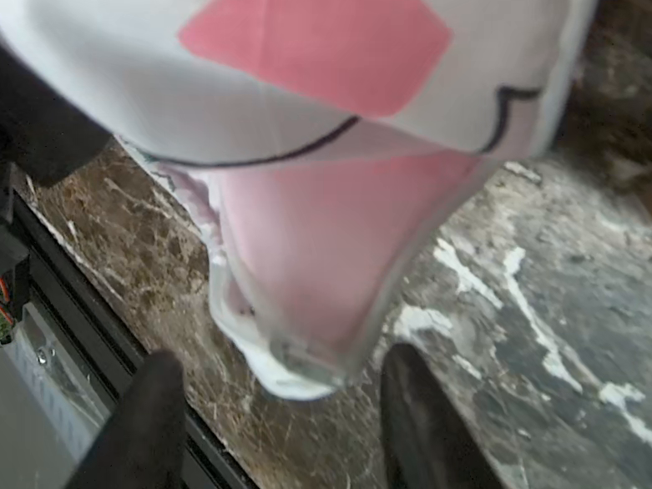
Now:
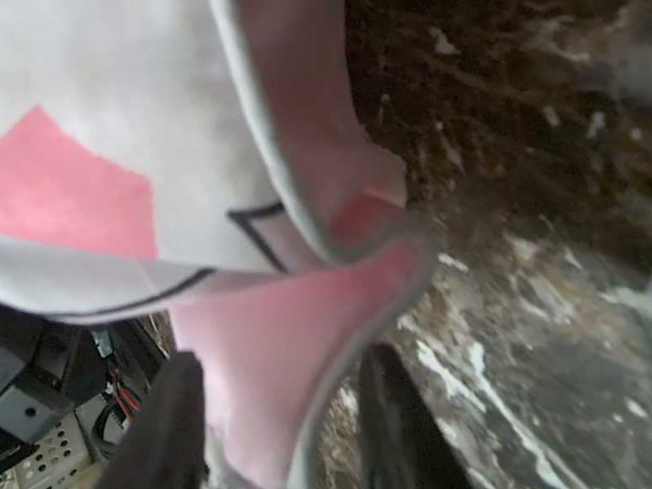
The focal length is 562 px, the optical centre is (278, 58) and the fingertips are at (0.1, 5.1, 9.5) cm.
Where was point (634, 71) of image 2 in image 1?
out of view
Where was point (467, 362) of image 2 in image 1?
[497, 263]
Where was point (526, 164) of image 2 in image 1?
out of view
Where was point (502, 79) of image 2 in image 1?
out of view
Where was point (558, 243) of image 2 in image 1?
out of view
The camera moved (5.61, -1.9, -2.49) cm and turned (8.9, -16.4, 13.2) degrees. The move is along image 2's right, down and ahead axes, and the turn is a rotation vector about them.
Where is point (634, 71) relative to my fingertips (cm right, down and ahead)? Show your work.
In image 1: out of view, so can't triangulate
Depth ≈ 8.7 cm
Right of the camera = (x − centre x) × depth / focal length = (634 − 278) × 8.7 / 562 = 5.5 cm
Down from the camera = (y − centre y) × depth / focal length = (71 − 58) × 8.7 / 562 = 0.2 cm
From the fingertips = (right, down, depth) − fingertips = (5.5, 0.2, 8.7) − (0.1, 5.1, 9.5) = (5.4, -4.9, -0.8) cm
Would closing now pinch that exact spot? no
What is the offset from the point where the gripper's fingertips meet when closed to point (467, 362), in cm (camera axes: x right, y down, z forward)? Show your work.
In image 1: (497, 263)
Lens distortion: small
Corrected for the turn = (497, 263) rotated by (-8.9, 16.4, -13.2) degrees = (808, 328)
Disparity in x = 808 − 467 = 341 px
Pixels from centre = 808 − 278 = 530 px
Depth = (focal length × move right − pixels from centre × move ahead) / disparity = (562 × 5.61 − 530 × (-2.49)) / 341 = (3152.82 − (-1319.7)) / 341 = 4472.52 / 341 = 13.1 cm
Right of the camera ≈ 4.4 cm
Down from the camera ≈ 6.6 cm
From the fingertips = (right, down, depth) − fingertips = (4.4, 6.6, 13.1) − (0.1, 5.1, 9.5) = (4.3, 1.5, 3.6) cm
Would closing now pinch that exact spot? no
